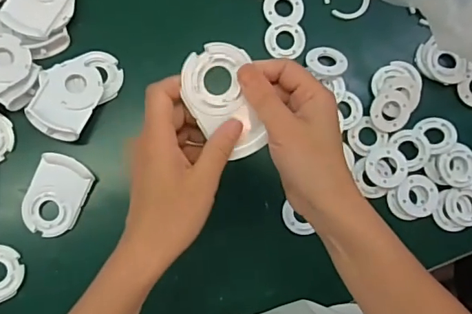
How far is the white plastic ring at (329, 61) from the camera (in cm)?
53.0
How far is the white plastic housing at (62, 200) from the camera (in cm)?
49.1
